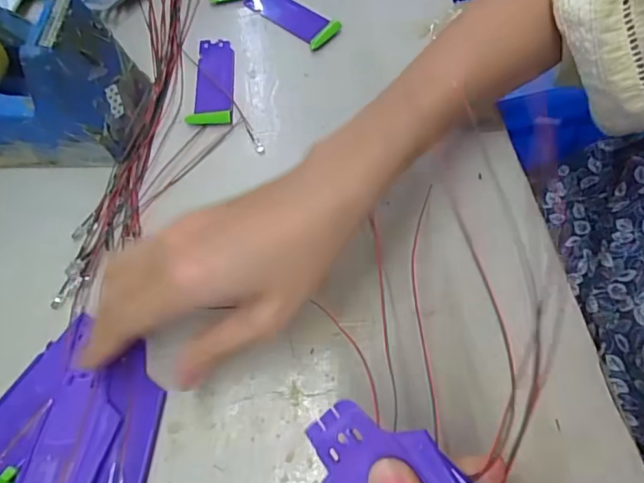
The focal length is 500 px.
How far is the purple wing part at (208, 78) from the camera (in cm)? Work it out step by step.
Opposite edges: (216, 41), (208, 126)
True size ≈ 6.1 cm
Size in pixels = √((216 - 208)² + (126 - 41)²) = 85 px
Depth = focal length · true size / size in pixels = 500 · 6.1 / 85 = 35.9 cm
